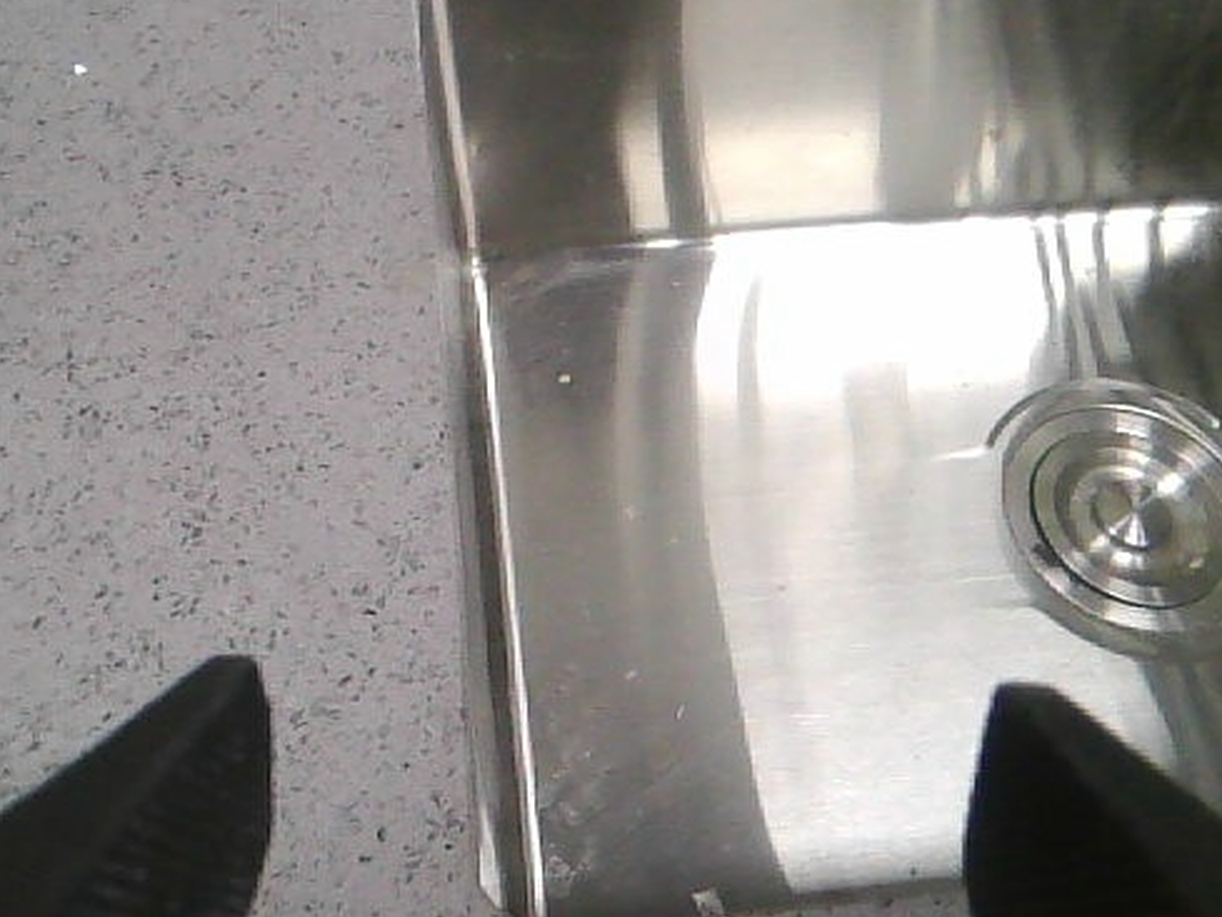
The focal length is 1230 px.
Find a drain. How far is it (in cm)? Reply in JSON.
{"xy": [1143, 543], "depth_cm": 52.9}
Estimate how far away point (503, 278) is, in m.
0.540
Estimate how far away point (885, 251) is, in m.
0.594
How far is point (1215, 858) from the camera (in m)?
0.084
